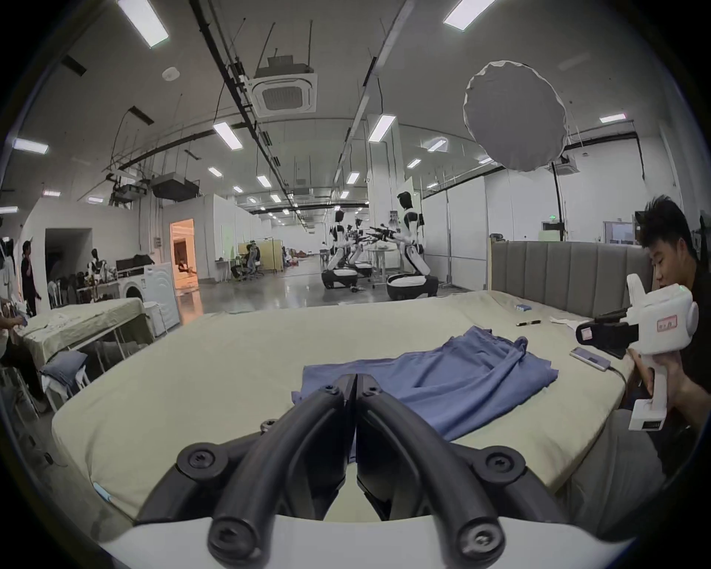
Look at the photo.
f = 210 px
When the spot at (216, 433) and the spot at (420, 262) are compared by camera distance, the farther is the spot at (420, 262).
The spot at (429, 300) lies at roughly 1.21 m from the camera.
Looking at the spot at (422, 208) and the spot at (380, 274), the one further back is the spot at (380, 274).
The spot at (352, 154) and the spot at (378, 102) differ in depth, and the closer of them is the spot at (378, 102).
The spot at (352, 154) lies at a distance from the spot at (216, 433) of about 8.15 m.
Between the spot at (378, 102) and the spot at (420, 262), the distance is 5.32 m.
